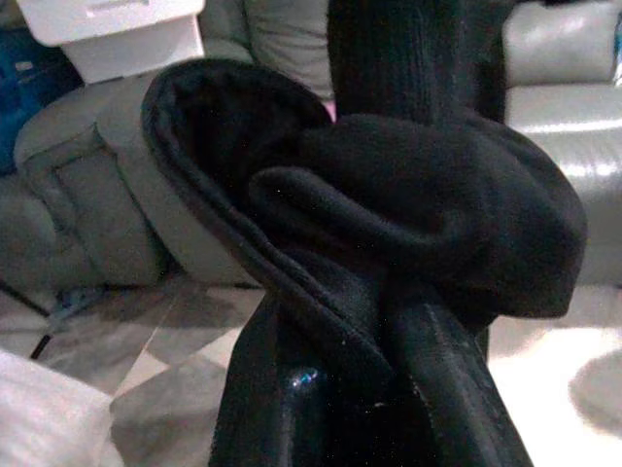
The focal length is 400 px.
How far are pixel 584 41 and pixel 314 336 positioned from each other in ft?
3.737

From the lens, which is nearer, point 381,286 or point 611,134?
point 381,286

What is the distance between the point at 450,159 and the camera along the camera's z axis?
0.230 ft

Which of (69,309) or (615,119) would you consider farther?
(69,309)

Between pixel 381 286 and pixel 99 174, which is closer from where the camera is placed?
pixel 381 286

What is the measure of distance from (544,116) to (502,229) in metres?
0.903

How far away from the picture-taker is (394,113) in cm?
7.7

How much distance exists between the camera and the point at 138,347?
1.028 meters

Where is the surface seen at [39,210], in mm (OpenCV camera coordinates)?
(-625, -54, 897)

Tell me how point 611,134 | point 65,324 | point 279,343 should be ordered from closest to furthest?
point 279,343 < point 611,134 < point 65,324

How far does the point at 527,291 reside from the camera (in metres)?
0.081

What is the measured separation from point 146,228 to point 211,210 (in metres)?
0.986

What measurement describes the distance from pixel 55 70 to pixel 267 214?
115.8 cm

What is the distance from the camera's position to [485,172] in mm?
71

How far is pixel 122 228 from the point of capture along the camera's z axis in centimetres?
96.5

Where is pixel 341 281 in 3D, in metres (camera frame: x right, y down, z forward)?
(0.005, 0.008, 0.065)

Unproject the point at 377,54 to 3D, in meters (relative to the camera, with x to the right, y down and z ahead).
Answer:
(0.013, -0.034, 0.074)

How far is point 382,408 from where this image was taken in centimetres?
6.2

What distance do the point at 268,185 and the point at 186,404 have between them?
973 millimetres

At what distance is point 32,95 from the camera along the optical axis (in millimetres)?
904

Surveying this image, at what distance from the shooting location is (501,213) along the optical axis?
73mm

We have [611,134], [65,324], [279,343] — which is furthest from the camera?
[65,324]

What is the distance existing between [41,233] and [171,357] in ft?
1.411
